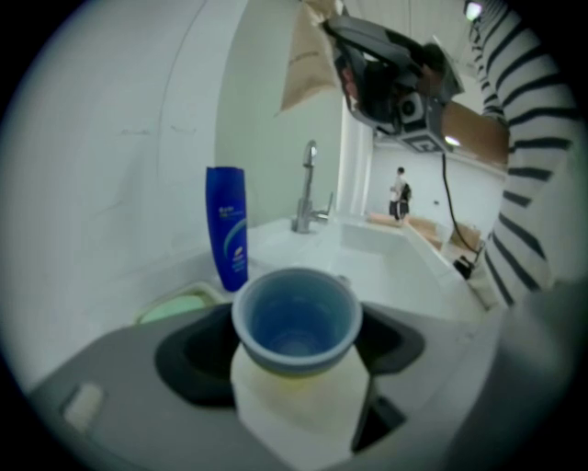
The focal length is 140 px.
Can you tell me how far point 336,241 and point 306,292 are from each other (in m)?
0.58

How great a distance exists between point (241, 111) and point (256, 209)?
1.185 ft

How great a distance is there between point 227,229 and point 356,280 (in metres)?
0.44

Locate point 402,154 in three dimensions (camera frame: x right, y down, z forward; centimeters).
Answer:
(320.3, -240.3, 314.0)

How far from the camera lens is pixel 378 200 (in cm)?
386.3

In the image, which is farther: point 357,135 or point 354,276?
point 357,135

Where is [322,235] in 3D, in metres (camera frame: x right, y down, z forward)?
(0.102, 0.003, 0.494)

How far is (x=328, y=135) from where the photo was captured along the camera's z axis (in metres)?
1.01

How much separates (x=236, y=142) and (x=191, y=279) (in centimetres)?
42.3

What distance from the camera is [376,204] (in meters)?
3.92

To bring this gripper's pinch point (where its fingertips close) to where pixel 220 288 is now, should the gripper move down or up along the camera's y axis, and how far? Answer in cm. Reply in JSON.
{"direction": "down", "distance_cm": 3.6}

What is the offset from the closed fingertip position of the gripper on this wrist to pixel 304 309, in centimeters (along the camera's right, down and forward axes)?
(-0.1, 0.2, -1.5)

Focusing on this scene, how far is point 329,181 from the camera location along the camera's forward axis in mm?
1230

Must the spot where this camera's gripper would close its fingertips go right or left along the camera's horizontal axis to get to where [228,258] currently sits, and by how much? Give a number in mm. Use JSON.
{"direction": "left", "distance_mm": 101}

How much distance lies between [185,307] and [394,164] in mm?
4997

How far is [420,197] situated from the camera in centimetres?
321.9

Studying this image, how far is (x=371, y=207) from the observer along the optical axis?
4006 millimetres

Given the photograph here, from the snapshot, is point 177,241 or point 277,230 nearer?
point 177,241

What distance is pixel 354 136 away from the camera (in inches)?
50.66

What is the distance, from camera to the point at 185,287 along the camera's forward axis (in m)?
0.17

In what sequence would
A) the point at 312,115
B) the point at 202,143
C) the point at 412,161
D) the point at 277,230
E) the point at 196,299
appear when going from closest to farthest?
the point at 196,299
the point at 202,143
the point at 277,230
the point at 312,115
the point at 412,161

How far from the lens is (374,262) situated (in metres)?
0.54

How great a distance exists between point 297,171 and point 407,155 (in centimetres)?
452.7

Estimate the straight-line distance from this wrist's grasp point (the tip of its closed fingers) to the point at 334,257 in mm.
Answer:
508

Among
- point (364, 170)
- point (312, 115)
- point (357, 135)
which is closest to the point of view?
point (312, 115)

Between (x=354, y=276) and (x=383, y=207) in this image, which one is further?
(x=383, y=207)

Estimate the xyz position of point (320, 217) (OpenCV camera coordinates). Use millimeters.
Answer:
(80, -55, 428)
